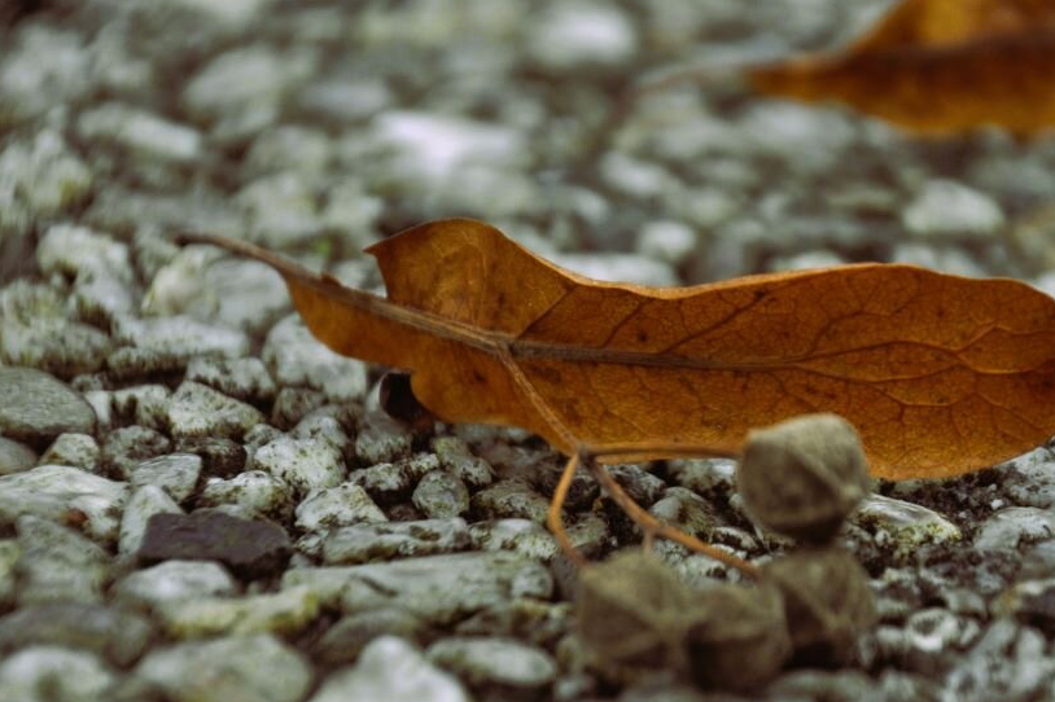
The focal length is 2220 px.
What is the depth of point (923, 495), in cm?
16.6
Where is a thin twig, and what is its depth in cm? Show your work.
Location: (655, 522)
Edge pixels: (577, 456), (756, 577)
Size in pixels = √((756 − 577)² + (577 − 456)²) = 216 px
Physical size ≈ 1.5 cm
Depth = focal length × physical size / size in pixels = 2220 × 1.5 / 216 = 15.4 cm
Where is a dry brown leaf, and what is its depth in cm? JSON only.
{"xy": [712, 350], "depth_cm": 16.1}
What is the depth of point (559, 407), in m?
0.163
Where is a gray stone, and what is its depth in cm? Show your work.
Location: (429, 583)
Edge pixels: (285, 586), (550, 579)
Size in pixels = √((550 − 285)² + (586 − 579)²) = 265 px
Physical size ≈ 1.8 cm
Depth = focal length × physical size / size in pixels = 2220 × 1.8 / 265 = 15.1 cm
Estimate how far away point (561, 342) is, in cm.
16.3
